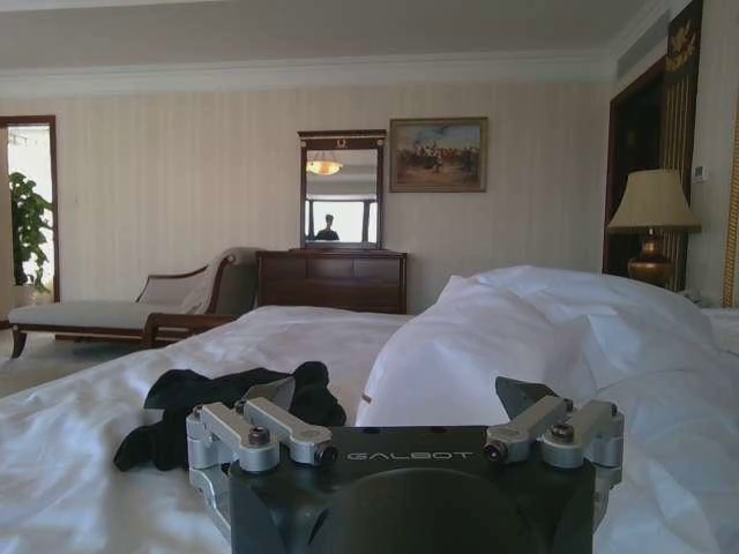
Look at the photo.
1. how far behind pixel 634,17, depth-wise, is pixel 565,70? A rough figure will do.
Roughly 0.5 m.
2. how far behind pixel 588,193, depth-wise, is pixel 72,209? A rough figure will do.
Roughly 0.6 m.
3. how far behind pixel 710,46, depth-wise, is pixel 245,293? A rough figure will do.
Roughly 1.4 m.
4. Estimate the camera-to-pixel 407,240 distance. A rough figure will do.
3.8 m.
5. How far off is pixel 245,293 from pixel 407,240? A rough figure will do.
Best guess: 1.4 m.
